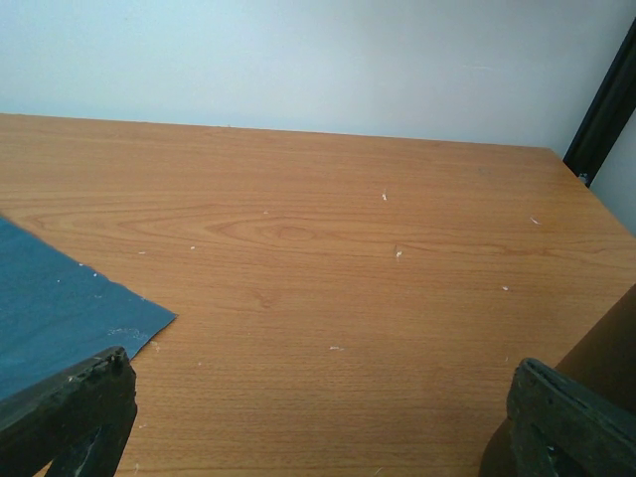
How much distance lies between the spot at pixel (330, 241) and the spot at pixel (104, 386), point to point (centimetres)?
22.8 cm.

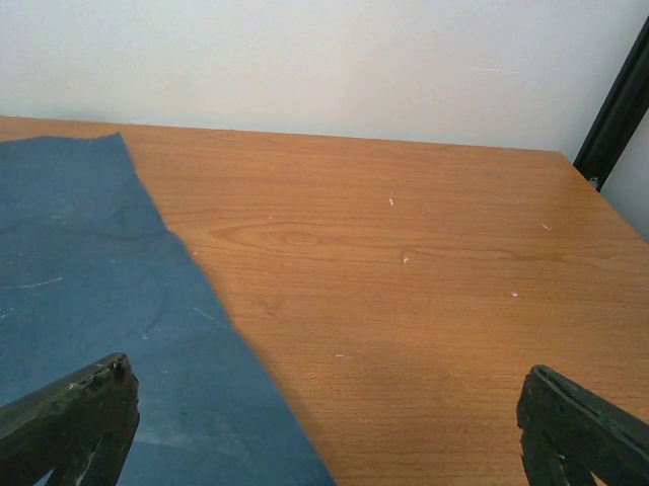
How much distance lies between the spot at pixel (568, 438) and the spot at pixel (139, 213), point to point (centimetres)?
31.1 cm.

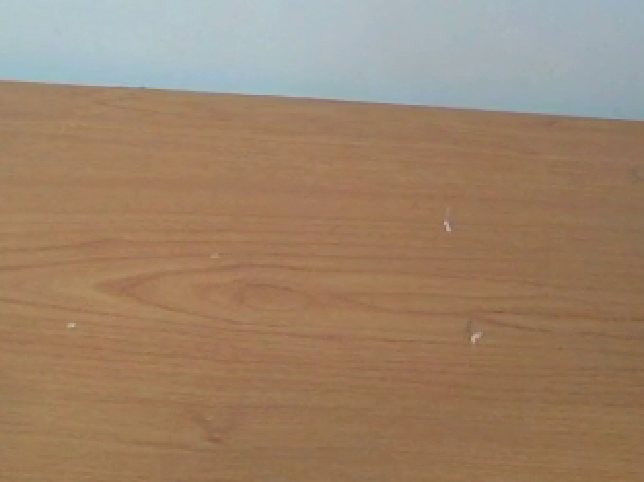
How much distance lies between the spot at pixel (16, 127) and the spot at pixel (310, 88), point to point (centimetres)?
17.0 cm.

